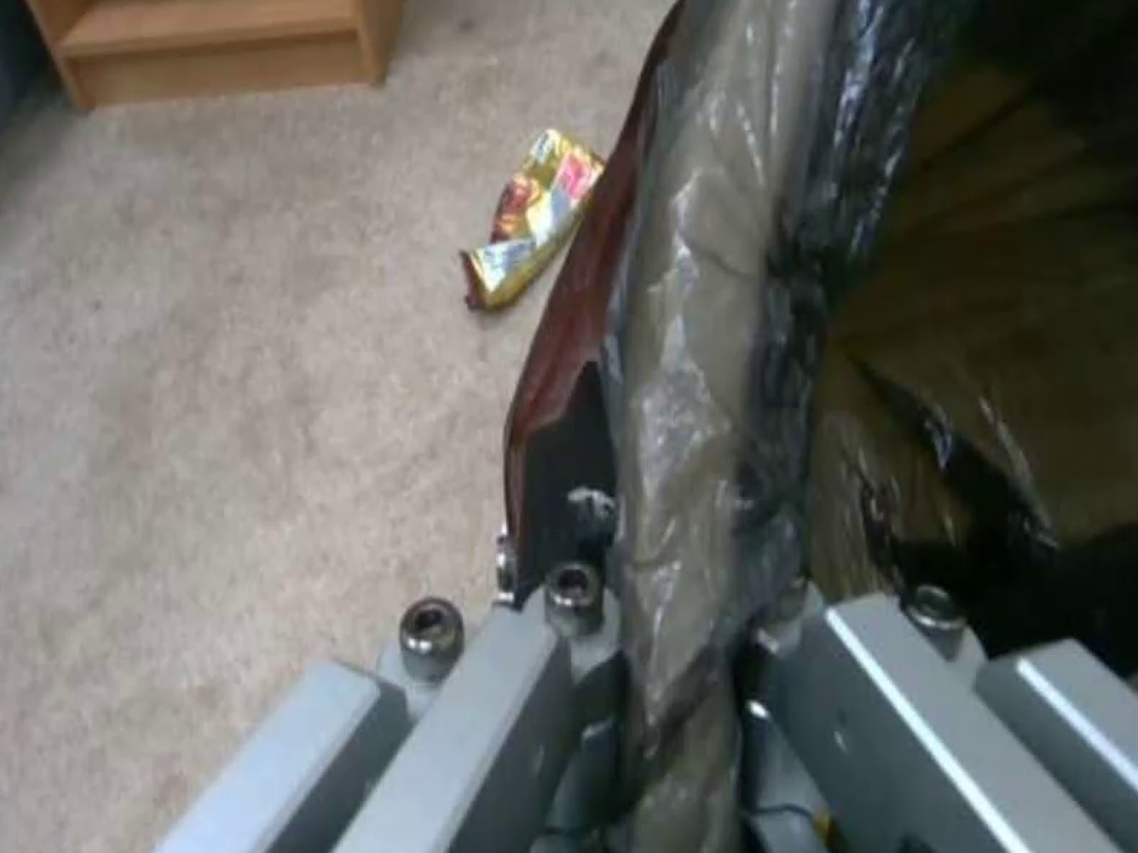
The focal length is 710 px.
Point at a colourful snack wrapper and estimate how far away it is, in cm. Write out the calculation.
Pixel: (534, 220)
Opposite edges: (477, 307), (582, 145)
Size in the image = sqrt((582 - 477)^2 + (307 - 145)^2) = 193 px
True size ≈ 18.3 cm
Depth = focal length * true size / size in the image = 710 * 18.3 / 193 = 67.3 cm
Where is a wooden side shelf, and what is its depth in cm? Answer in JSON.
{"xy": [204, 6], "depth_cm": 86.7}
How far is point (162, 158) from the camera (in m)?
0.82
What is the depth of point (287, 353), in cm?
62.2
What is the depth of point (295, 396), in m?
0.59
